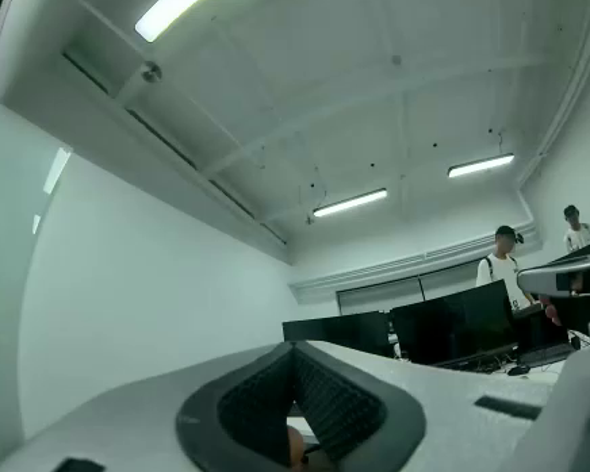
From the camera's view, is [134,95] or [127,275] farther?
[134,95]

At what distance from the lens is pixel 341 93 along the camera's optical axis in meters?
2.102

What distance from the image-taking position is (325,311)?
4290mm

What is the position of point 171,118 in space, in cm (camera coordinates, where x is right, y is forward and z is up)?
(-158.3, 219.3, 153.9)

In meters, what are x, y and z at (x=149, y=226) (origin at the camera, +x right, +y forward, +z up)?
(-1.435, 1.760, 0.103)

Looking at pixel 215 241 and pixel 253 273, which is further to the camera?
pixel 253 273

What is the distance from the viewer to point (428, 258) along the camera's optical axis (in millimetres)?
3389

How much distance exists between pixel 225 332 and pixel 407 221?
3.911m

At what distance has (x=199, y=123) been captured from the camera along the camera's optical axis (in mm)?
2338

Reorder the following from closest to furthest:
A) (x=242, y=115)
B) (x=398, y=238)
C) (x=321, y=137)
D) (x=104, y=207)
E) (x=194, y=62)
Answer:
1. (x=104, y=207)
2. (x=194, y=62)
3. (x=242, y=115)
4. (x=321, y=137)
5. (x=398, y=238)

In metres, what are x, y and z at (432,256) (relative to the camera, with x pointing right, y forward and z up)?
(2.517, 3.349, -0.356)

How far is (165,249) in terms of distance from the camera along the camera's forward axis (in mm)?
1871

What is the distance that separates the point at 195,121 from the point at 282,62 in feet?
4.250

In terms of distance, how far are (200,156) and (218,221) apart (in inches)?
40.52

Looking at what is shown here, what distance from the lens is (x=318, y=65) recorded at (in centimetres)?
184.4

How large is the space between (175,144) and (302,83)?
6.065 ft

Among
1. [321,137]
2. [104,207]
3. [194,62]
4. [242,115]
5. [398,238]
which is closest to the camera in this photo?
[104,207]

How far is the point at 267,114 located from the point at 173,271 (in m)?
2.138

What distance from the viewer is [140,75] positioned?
4.881 feet

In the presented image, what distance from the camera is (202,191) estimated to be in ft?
9.545

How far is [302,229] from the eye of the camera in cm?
484.0

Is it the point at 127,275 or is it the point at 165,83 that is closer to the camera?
the point at 127,275

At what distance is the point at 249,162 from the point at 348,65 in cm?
190.5
